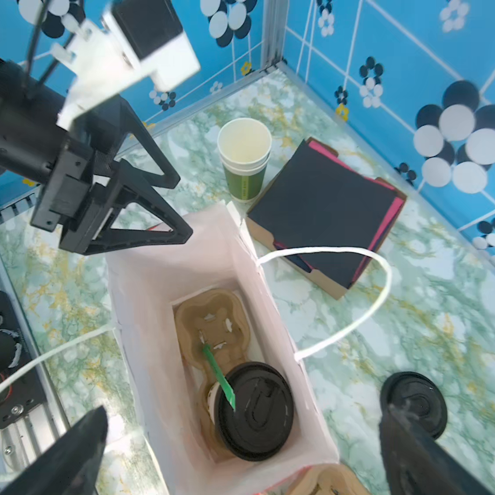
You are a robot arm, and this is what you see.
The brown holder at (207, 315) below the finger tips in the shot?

no

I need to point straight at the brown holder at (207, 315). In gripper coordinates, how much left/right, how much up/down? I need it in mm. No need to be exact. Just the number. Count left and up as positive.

(+46, -199)

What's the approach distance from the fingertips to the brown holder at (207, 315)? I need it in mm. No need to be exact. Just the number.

321

